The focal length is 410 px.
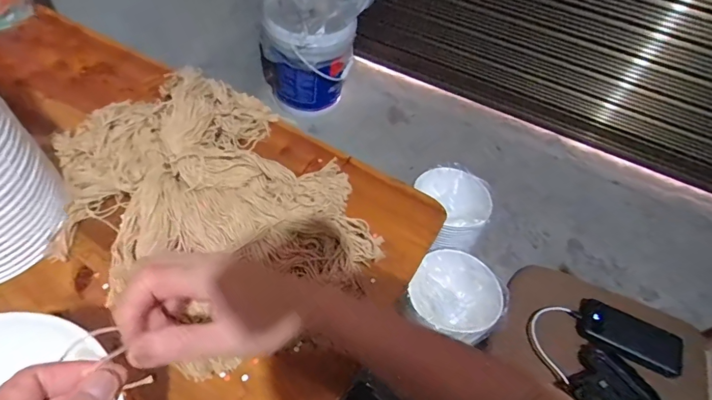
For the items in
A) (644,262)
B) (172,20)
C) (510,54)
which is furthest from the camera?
(510,54)

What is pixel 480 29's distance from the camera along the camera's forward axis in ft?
4.860

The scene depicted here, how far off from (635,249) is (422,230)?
4.277 ft

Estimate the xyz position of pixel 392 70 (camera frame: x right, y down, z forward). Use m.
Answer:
(0.162, -0.569, 1.783)

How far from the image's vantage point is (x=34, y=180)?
16.09 inches

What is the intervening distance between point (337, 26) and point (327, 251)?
1043mm

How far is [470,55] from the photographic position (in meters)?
1.590

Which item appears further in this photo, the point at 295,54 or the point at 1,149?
the point at 295,54

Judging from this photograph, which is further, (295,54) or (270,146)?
(295,54)

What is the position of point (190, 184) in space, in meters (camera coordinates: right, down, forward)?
(-0.175, -0.016, 0.430)

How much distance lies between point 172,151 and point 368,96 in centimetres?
144.0

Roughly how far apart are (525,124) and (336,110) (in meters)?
0.761

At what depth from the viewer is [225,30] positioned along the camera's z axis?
4.493 ft

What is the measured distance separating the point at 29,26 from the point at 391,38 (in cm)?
131.7

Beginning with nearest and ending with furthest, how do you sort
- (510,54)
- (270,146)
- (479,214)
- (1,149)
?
(1,149) < (270,146) < (479,214) < (510,54)

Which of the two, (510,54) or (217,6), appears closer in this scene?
(217,6)

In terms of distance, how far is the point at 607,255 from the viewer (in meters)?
1.337

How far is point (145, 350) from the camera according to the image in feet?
0.749

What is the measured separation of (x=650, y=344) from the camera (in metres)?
0.685

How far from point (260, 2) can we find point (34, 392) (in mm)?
1439

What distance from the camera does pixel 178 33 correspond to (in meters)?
1.238

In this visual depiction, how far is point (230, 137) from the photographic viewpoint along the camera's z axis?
20.20 inches

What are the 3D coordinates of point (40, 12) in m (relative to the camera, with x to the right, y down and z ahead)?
(-0.548, -0.327, 0.707)
